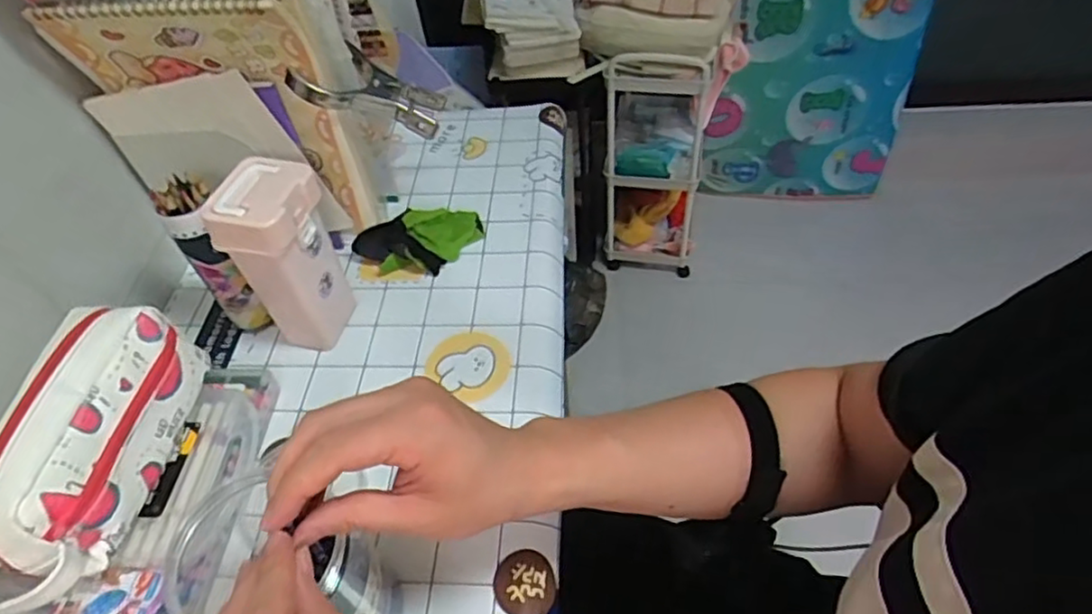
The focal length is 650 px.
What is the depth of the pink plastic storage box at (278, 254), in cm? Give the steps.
Edges: (254, 156), (313, 350)
Physical size ~ 18.2 cm
Size in the image = sqrt((313 - 254)**2 + (350 - 156)**2) = 203 px
Distance = focal length * physical size / size in the image = 650 * 18.2 / 203 = 58.3 cm
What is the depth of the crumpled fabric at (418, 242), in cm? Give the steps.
Edges: (355, 237), (483, 237)
Physical size ~ 13.7 cm
Size in the image = 483 - 355 = 128 px
Distance = focal length * physical size / size in the image = 650 * 13.7 / 128 = 69.6 cm
